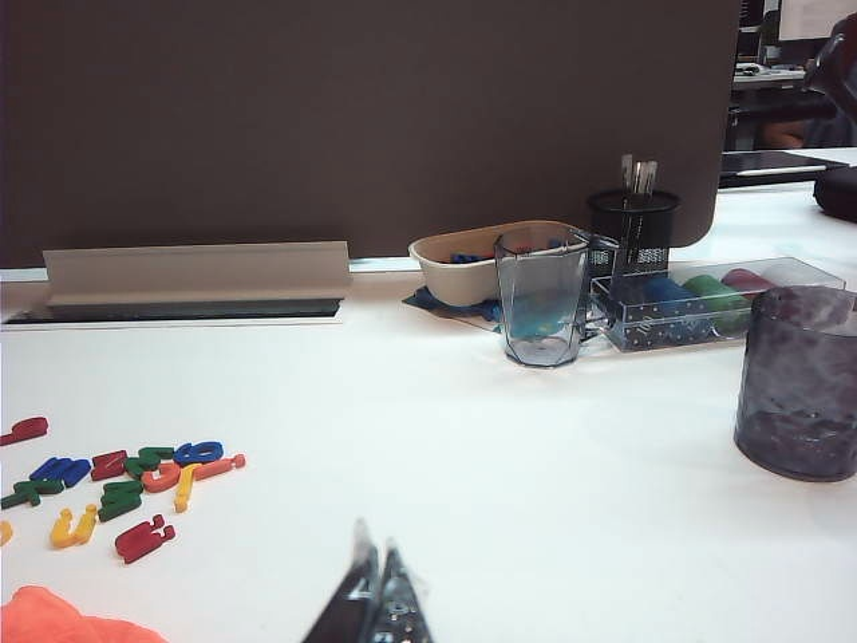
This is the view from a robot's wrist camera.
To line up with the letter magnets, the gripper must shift left.
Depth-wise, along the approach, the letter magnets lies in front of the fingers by 8.2 inches.
